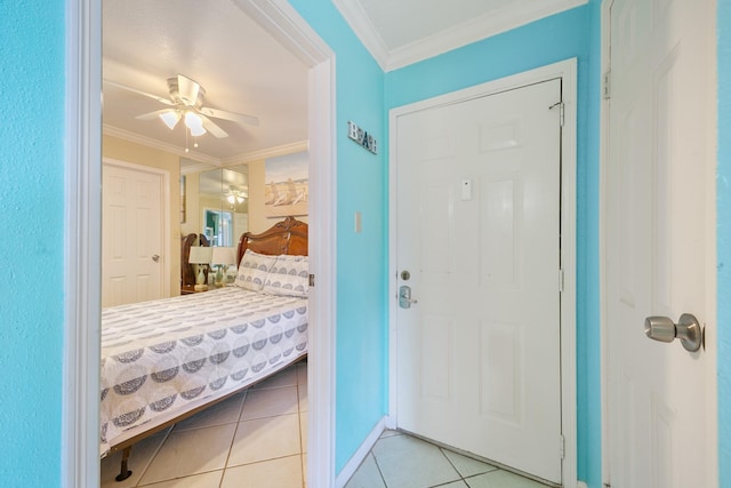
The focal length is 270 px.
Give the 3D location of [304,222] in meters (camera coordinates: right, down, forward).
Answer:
(-0.77, -0.27, 3.33)

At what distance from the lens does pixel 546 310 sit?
1.32 meters

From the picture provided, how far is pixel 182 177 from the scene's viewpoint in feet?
12.4

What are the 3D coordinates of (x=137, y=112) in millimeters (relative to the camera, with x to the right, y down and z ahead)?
(-2338, -1348, 2719)

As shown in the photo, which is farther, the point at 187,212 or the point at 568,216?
the point at 187,212

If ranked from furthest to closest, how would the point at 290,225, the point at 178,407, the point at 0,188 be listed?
the point at 290,225, the point at 178,407, the point at 0,188

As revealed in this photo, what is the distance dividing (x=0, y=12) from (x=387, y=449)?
6.81 feet

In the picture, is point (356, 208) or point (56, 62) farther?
point (356, 208)

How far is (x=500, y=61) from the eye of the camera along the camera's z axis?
4.73 feet

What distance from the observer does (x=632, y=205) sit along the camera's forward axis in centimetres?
86

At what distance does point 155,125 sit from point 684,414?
14.0ft

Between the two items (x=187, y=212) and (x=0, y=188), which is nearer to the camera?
(x=0, y=188)

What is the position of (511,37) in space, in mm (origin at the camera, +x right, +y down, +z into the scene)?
(782, -1111, 1424)

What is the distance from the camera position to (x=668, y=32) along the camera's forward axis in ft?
2.15

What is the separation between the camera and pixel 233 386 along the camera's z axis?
181cm

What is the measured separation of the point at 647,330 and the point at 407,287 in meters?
1.11

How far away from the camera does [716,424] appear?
0.48 m

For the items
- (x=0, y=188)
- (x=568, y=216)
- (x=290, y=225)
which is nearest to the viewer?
(x=0, y=188)

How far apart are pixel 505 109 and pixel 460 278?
941 mm

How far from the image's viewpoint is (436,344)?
1.58 meters

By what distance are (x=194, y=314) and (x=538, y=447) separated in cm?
240

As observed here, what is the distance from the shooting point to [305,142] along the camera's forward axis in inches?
135

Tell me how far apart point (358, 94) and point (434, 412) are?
6.24ft
